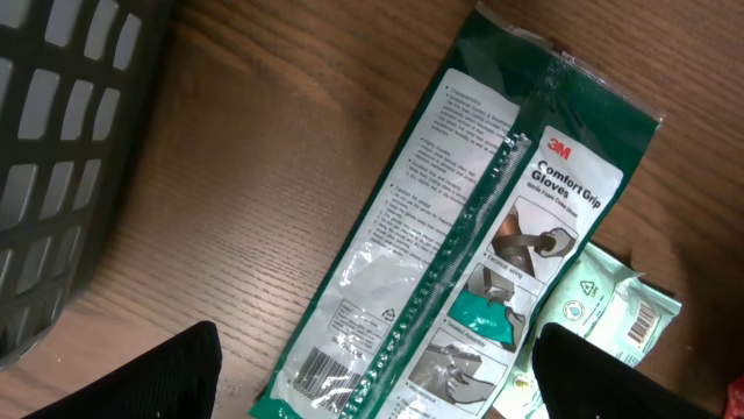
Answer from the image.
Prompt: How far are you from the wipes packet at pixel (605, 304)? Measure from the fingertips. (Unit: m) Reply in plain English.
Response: Distance from the claw tips to the wipes packet at pixel (605, 304) is estimated at 0.203 metres.

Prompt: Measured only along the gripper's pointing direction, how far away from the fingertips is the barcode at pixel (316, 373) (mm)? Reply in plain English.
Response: The forward distance from the fingertips along the gripper's axis to the barcode at pixel (316, 373) is 100 millimetres.

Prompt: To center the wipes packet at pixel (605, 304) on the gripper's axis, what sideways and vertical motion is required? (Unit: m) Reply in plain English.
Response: The alignment correction needed for the wipes packet at pixel (605, 304) in the tool frame is 0.145 metres to the right and 0.084 metres down.

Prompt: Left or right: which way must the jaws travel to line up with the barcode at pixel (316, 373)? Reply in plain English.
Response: For alignment with the barcode at pixel (316, 373), the direction of travel is left.

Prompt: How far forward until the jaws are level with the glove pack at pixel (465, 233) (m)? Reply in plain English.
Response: The axial distance from the jaws to the glove pack at pixel (465, 233) is 0.130 metres.

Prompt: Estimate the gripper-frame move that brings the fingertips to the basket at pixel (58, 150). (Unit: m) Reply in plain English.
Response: Measured from the fingertips in the gripper frame, the basket at pixel (58, 150) lies 0.139 metres to the left, 0.023 metres up and 0.089 metres forward.

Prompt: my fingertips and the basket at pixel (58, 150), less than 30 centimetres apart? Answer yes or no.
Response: Yes

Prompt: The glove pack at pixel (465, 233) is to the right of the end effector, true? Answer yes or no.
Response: Yes

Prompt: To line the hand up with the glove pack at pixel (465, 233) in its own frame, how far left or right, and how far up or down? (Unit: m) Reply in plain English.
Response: The sideways and vertical offset from the gripper's axis to the glove pack at pixel (465, 233) is 0.056 metres to the right and 0.042 metres down.

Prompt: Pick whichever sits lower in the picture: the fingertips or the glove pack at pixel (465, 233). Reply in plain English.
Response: The fingertips are lower in the picture.

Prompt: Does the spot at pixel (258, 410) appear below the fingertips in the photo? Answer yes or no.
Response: Yes.

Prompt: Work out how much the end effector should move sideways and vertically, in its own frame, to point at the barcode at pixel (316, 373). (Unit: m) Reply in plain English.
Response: The sideways and vertical offset from the gripper's axis to the barcode at pixel (316, 373) is 0.036 metres to the left and 0.128 metres down.

